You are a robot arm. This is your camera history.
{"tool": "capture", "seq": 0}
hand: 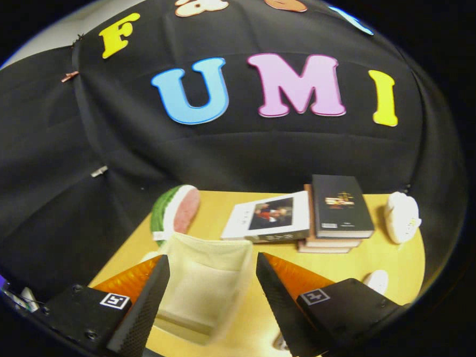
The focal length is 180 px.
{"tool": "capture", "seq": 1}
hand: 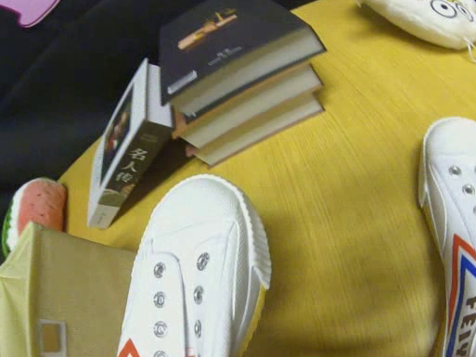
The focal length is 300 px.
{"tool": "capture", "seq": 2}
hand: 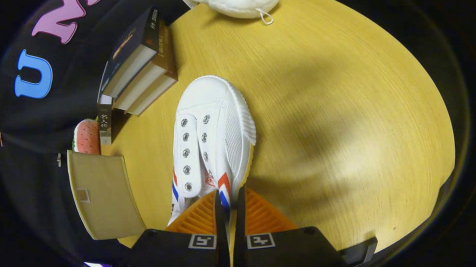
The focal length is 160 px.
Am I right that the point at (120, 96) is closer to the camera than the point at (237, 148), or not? no
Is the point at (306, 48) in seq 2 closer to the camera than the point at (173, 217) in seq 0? yes
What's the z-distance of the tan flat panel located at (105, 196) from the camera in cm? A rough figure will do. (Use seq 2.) 28 cm
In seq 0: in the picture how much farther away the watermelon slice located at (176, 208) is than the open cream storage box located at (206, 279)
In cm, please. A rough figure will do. 15 cm
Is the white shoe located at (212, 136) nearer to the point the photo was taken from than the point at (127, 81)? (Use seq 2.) yes
